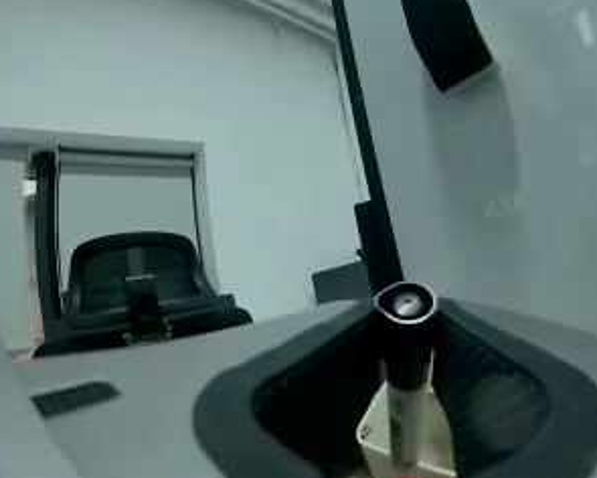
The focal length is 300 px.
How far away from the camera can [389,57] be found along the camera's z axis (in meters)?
0.267

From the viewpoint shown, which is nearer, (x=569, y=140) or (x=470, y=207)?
(x=569, y=140)

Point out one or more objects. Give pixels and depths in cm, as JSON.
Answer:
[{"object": "whiteboard marker", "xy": [405, 381], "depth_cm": 11.3}]

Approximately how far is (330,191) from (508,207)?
6.378 ft

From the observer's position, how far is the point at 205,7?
1.736 meters

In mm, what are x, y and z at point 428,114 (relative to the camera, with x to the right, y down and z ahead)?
(113, -110, 241)

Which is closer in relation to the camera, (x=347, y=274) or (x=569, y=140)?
(x=569, y=140)

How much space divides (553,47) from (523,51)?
0.080 ft

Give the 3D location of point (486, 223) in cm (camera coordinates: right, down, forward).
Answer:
(14.6, -0.6, 21.3)

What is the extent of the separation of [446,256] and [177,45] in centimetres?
199.5

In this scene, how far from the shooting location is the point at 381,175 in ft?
0.994

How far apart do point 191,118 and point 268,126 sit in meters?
0.485

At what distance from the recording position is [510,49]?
0.529 feet

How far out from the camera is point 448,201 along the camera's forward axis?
240 mm

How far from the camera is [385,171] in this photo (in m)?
0.297

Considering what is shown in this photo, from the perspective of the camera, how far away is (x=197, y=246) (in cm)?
177.3

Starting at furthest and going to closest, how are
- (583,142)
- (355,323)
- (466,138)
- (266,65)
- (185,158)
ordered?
(266,65) → (185,158) → (466,138) → (583,142) → (355,323)

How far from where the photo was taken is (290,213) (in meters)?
1.922
